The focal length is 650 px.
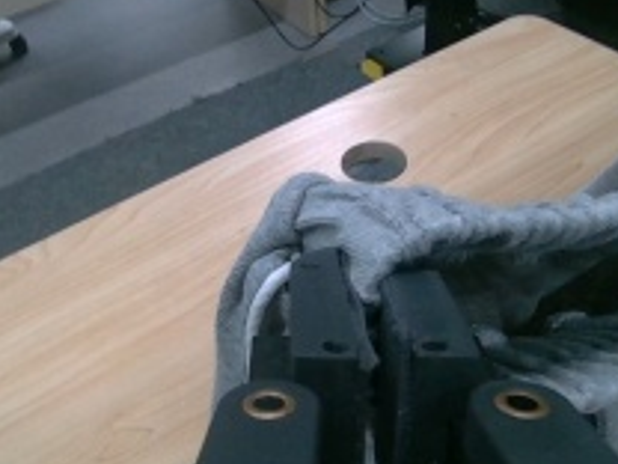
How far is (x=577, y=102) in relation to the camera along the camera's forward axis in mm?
522

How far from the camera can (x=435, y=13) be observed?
60.27 inches

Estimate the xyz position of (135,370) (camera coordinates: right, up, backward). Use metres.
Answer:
(-0.103, -0.082, -0.376)

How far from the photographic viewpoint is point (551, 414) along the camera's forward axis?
68mm

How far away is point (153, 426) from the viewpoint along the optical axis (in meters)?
0.349

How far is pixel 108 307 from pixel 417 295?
0.353m

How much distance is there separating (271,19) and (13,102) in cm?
74.6

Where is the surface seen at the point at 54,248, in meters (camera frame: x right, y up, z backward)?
(-0.182, -0.012, -0.454)

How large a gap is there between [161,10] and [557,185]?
1.749m

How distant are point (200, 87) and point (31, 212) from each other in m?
0.537

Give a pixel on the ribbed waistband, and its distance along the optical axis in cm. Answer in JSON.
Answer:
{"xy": [435, 227], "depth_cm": 10.8}

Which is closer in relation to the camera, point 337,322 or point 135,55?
point 337,322

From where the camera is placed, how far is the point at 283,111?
61.04 inches

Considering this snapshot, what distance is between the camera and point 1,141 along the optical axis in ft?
5.148

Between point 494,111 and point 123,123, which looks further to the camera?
point 123,123

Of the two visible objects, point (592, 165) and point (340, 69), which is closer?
point (592, 165)

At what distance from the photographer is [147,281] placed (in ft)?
1.397

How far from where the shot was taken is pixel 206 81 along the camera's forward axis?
1669 mm
